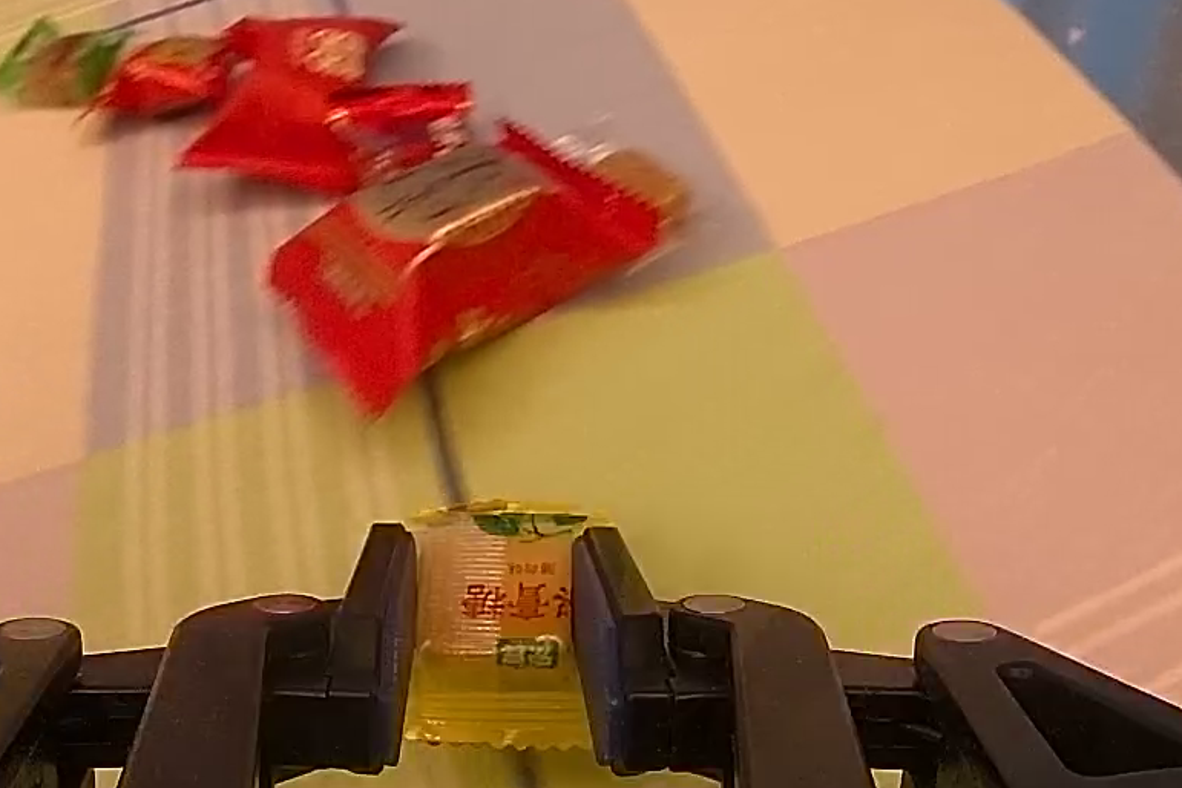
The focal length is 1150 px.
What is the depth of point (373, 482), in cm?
21.1
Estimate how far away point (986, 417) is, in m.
0.197
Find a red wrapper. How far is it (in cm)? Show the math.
Location: (465, 247)
Edges: (432, 161), (526, 319)
Size in the image = √((526 - 432)² + (319 - 161)²) = 184 px
True size ≈ 3.6 cm
Depth = focal length × true size / size in the image = 1150 × 3.6 / 184 = 22.5 cm
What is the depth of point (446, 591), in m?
0.133
